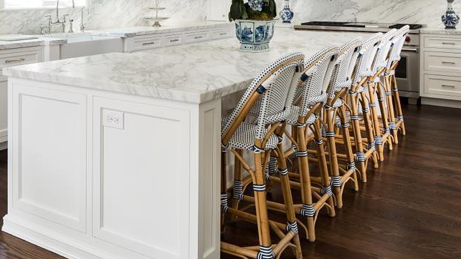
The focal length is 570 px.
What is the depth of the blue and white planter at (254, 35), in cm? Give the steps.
Edge pixels: (234, 31), (274, 31)
Physical size ≈ 26.2 cm
Size in the image = 274 - 234 = 40 px
Distance from the camera = focal length · physical size / size in the image = 570 · 26.2 / 40 = 373.4 cm
